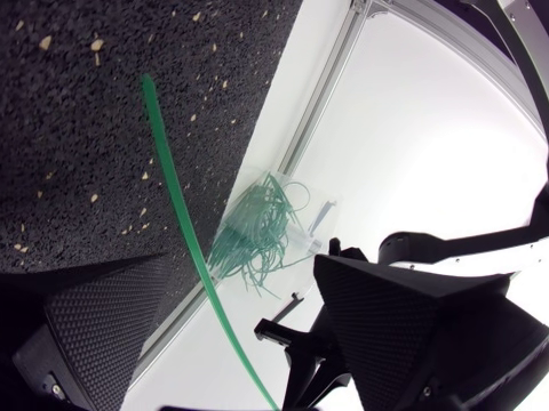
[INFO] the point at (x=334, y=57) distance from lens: 0.505 m
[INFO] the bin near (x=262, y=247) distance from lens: 0.392 m
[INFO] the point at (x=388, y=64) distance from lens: 0.504 m
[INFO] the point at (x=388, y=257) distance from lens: 0.248 m
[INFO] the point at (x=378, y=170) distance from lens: 0.648 m
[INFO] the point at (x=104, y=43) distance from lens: 0.066 m
